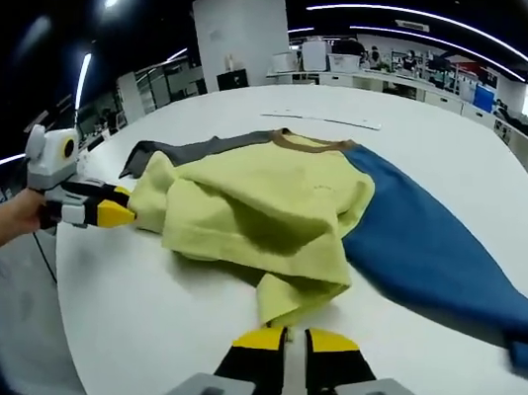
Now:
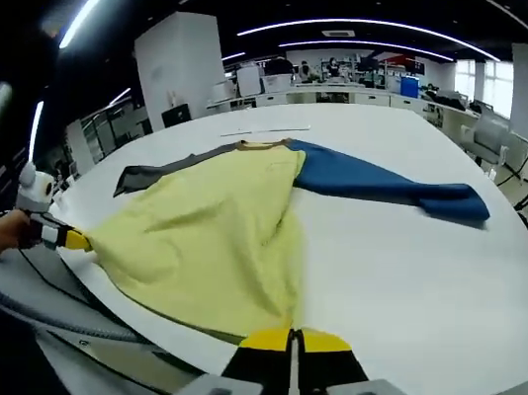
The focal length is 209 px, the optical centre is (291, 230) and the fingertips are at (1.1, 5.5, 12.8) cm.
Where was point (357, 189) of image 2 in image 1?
[438, 299]
